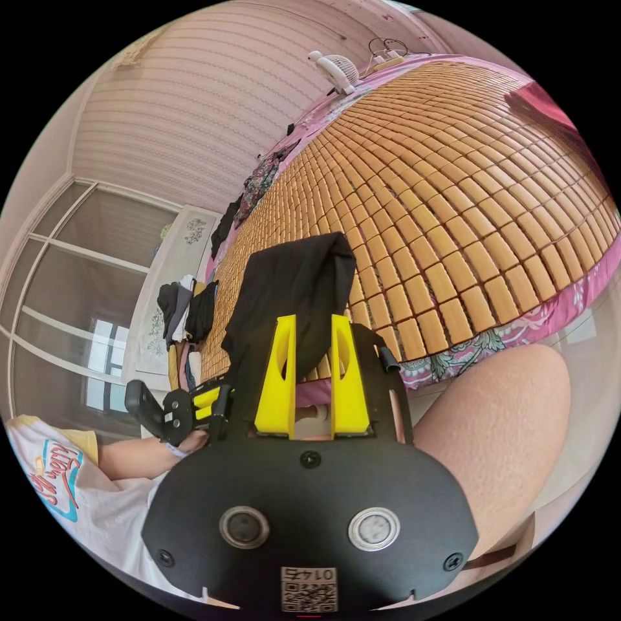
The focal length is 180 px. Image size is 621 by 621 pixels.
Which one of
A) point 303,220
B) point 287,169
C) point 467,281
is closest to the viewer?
point 467,281

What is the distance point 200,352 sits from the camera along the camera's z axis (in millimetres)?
937

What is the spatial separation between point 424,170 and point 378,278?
0.572ft

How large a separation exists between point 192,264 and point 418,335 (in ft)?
5.733

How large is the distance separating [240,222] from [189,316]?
1.938ft

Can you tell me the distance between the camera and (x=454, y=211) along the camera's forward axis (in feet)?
0.455

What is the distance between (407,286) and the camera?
172 millimetres

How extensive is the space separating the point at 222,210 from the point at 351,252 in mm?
2182

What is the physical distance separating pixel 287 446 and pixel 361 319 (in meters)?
0.180

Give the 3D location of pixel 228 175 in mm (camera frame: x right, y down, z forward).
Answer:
(-833, -1442, 1405)

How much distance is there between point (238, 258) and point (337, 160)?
1.808 ft

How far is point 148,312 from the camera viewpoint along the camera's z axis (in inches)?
40.32

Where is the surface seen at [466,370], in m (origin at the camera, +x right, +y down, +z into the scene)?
(0.153, 0.053, 0.134)

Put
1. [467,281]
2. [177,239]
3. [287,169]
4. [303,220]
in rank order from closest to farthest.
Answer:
[467,281] < [303,220] < [287,169] < [177,239]

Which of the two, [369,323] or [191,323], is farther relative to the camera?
[191,323]

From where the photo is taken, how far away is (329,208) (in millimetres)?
305

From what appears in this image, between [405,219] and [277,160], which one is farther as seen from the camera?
[277,160]

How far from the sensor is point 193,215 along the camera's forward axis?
5.051ft

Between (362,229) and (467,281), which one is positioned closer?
(467,281)

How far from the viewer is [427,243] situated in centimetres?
16.2

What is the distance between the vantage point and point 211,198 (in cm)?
158.4

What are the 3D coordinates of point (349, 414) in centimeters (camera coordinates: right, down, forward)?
(1.5, 3.6, 6.1)

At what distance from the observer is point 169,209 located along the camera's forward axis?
1481 mm
